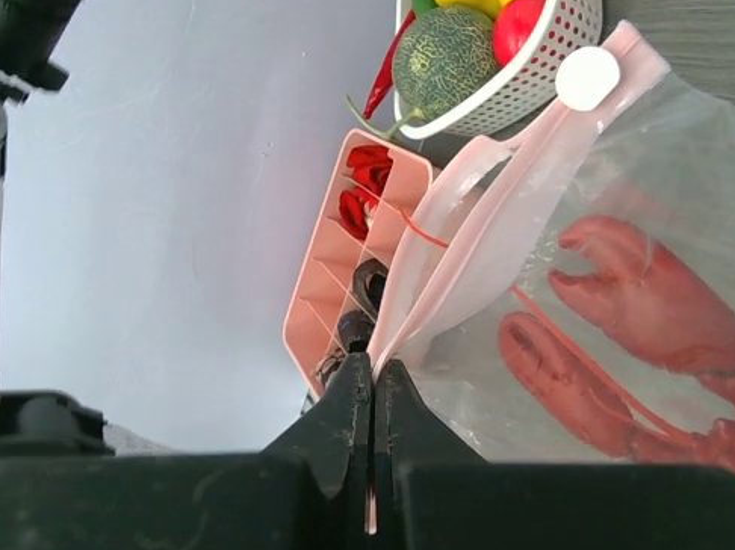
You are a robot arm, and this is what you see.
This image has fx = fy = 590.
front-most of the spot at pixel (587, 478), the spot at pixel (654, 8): the spot at pixel (587, 478)
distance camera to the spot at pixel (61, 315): 72.6 centimetres
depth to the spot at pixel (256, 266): 80.8 centimetres
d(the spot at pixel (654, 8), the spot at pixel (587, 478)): 54.7 centimetres
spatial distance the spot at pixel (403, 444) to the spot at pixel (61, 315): 74.2 centimetres
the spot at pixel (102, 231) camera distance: 71.2 centimetres
